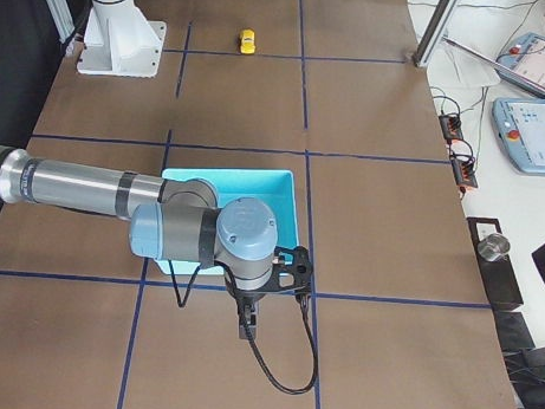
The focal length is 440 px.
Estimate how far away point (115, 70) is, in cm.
140.9
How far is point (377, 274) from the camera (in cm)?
103.5
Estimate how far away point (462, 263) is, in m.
1.055
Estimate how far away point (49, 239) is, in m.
1.088
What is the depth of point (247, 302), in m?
0.683
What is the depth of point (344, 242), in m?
1.083
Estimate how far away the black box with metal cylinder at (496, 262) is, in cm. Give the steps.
Actual span: about 22.7 cm
Opposite edges: (485, 218), (508, 306)
Apparent span = sqrt((508 - 485)^2 + (306 - 218)^2) = 91 px
Depth = focal length * actual span / apparent span = 440 * 22.7 / 91 = 109.8 cm
